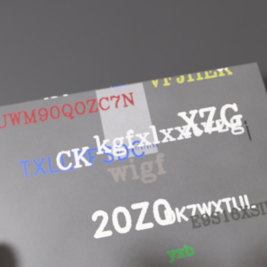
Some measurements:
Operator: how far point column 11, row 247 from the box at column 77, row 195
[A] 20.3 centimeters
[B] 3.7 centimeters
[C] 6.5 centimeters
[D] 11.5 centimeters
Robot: B
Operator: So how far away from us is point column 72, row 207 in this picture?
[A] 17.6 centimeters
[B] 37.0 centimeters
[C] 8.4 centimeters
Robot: A
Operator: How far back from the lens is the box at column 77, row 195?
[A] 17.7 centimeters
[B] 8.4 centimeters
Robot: A
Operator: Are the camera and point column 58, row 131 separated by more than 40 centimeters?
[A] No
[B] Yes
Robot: A
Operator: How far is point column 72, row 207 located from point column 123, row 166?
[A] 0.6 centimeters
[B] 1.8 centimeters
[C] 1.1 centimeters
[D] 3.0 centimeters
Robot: D
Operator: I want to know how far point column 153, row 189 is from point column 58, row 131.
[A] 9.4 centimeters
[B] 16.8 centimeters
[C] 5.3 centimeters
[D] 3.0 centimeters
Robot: C
